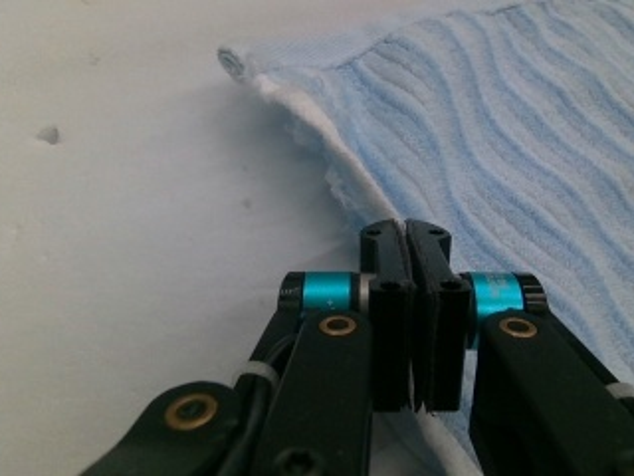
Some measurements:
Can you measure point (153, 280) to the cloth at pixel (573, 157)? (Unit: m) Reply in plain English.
As the crow flies, point (153, 280) to the cloth at pixel (573, 157) is 0.145 m.
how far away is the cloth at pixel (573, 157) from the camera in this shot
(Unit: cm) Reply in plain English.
From the lens, the cloth at pixel (573, 157) is about 14.9 cm away.
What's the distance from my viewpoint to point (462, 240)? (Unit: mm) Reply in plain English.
From the viewpoint of this photo, point (462, 240) is 116 mm away.
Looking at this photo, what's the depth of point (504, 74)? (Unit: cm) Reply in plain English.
The camera is separated from point (504, 74) by 16.9 cm.
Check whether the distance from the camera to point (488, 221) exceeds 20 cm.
No
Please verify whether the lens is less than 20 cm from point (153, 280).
Yes
